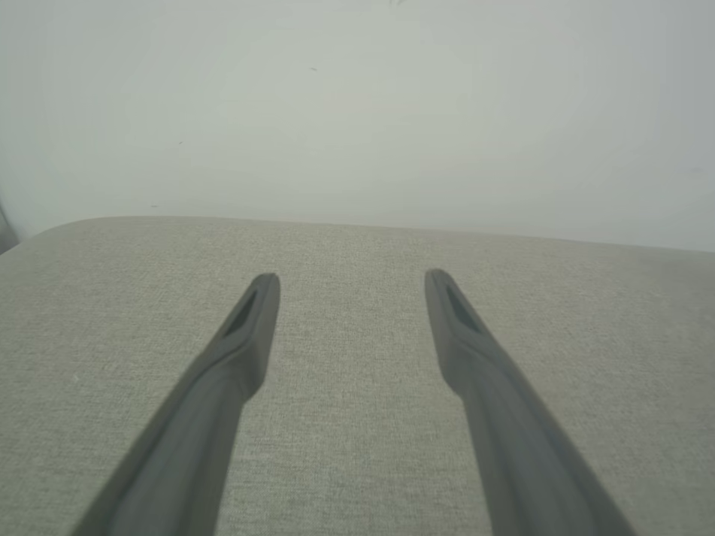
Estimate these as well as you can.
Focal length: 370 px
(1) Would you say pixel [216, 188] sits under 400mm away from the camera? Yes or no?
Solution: No.
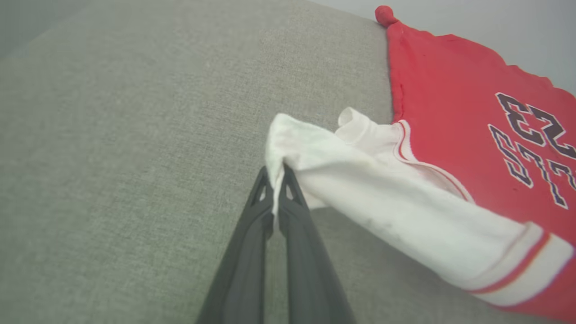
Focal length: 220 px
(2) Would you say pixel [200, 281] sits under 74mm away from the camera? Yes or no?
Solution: No.
